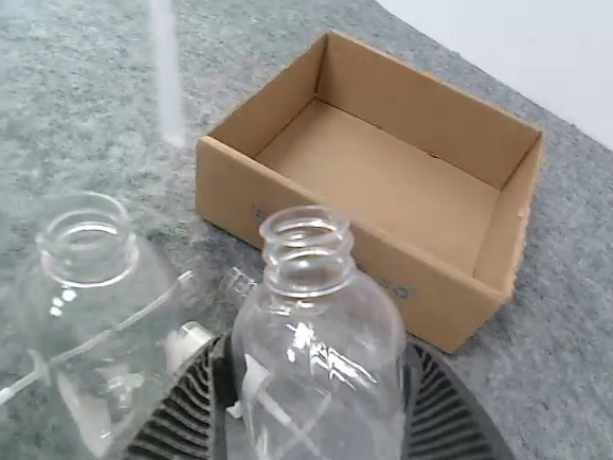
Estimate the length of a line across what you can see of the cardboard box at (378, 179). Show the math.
True size ≈ 15.7 cm
Opposite edges: (242, 105), (521, 256)
Size in pixels = √((521 - 242)² + (256 - 105)²) = 317 px
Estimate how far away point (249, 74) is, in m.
0.337
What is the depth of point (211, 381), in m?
0.109
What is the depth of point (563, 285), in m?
0.290
